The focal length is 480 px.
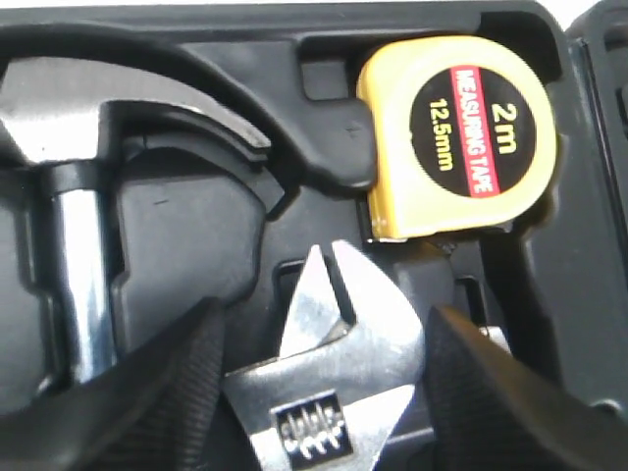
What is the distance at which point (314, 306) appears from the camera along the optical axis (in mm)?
112

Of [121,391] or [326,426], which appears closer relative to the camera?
[121,391]

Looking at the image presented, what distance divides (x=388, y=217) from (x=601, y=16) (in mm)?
106

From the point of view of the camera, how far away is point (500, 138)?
0.14 meters

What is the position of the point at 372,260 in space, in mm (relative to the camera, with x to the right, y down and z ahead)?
(17, 13, 142)

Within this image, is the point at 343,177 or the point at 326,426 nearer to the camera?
the point at 326,426

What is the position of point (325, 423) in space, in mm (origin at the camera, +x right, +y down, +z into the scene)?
(3, 45, 105)

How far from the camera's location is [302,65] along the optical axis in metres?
0.15

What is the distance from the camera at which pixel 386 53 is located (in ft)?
0.47

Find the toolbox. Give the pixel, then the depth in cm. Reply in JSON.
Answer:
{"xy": [177, 235], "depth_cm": 12.6}

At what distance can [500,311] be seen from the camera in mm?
157

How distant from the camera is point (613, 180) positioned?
0.512ft

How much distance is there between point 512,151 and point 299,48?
6.9cm

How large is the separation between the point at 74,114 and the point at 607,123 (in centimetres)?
15.9

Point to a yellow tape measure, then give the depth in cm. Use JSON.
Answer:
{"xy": [462, 136], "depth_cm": 14.1}

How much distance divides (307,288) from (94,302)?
52 millimetres

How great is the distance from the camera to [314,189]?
0.14 meters

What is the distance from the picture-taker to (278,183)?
0.15 m

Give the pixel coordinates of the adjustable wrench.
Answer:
[339,378]

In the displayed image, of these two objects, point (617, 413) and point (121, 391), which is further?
point (617, 413)
